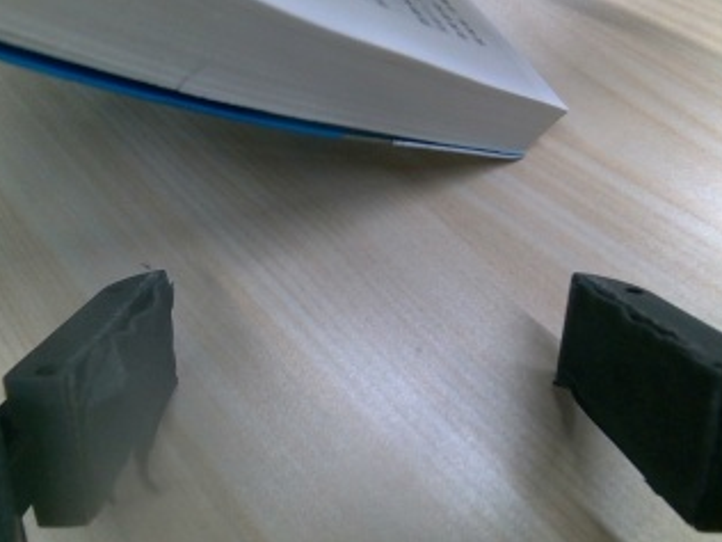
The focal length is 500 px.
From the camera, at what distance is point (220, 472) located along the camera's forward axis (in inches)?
3.63

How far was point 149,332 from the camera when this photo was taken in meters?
0.077

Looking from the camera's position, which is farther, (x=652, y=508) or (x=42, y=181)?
(x=42, y=181)

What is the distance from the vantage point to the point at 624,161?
5.37 inches

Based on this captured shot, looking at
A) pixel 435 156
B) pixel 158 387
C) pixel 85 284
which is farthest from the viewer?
pixel 435 156

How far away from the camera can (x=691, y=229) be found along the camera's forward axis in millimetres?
127

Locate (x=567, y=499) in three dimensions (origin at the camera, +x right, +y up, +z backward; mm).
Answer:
(38, -42, -95)

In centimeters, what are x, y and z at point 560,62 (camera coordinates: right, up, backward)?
(6.0, 6.3, -15.4)

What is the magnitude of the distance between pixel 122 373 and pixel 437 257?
0.074m

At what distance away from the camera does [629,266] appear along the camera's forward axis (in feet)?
0.396

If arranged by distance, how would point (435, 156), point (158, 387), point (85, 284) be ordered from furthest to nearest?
point (435, 156) → point (85, 284) → point (158, 387)

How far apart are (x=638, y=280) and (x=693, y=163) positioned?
43 millimetres

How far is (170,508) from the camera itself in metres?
0.089

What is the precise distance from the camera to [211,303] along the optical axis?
10.9cm

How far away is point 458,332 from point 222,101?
6.7 centimetres

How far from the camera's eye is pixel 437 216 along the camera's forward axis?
4.88 inches

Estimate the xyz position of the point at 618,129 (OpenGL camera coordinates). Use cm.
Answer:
(7.0, 3.9, -14.2)

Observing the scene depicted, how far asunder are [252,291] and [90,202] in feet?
0.162

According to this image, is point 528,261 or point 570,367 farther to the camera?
point 528,261

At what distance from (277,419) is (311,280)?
0.032 meters

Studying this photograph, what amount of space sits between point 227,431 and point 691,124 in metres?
0.146

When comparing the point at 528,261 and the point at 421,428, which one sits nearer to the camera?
the point at 421,428

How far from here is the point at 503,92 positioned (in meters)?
0.112
